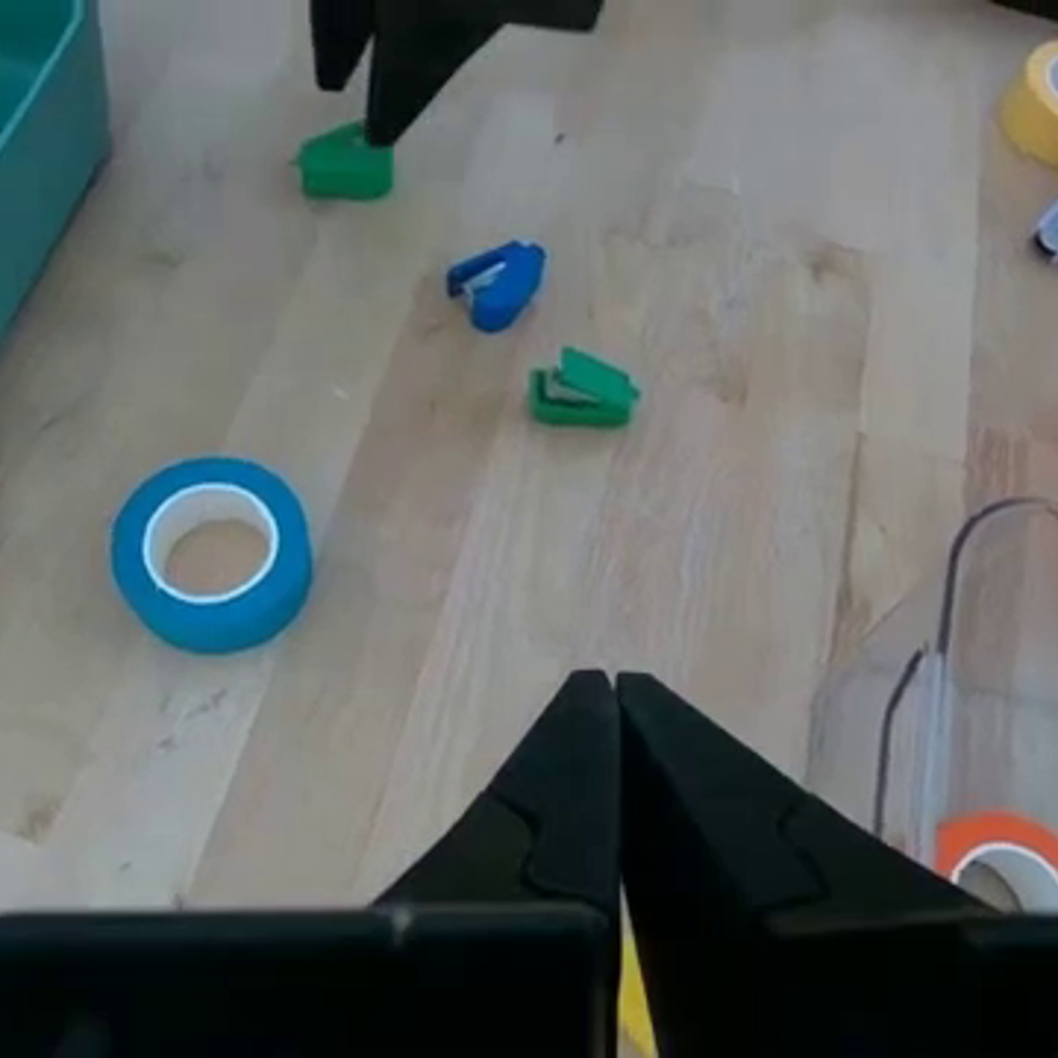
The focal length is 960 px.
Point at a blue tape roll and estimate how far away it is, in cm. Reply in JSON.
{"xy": [207, 489], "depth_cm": 31.4}
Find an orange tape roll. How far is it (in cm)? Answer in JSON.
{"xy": [1003, 841], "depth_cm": 29.6}
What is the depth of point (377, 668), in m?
0.32
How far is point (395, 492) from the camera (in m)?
0.35
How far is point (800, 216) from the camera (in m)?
0.43
